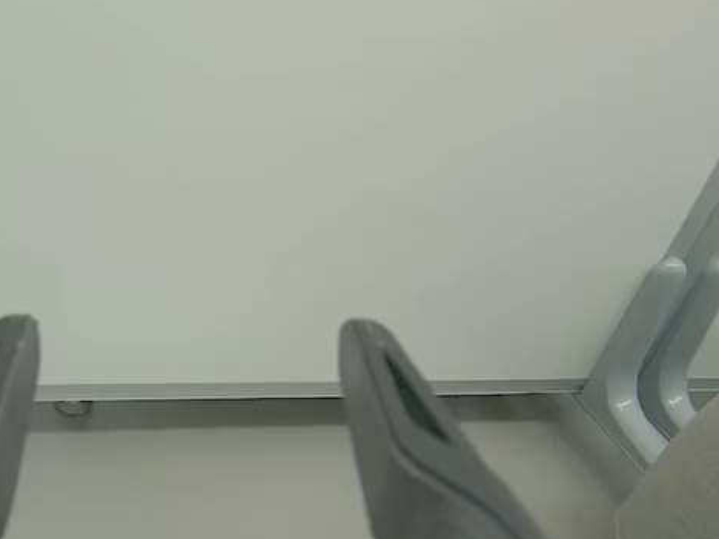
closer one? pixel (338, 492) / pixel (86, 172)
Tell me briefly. Closer: pixel (86, 172)
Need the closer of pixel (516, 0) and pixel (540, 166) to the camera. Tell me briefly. Pixel (516, 0), it seems.
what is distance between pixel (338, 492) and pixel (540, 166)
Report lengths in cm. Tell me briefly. ~35.1 centimetres
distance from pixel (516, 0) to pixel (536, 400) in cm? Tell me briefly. approx 51.8 centimetres
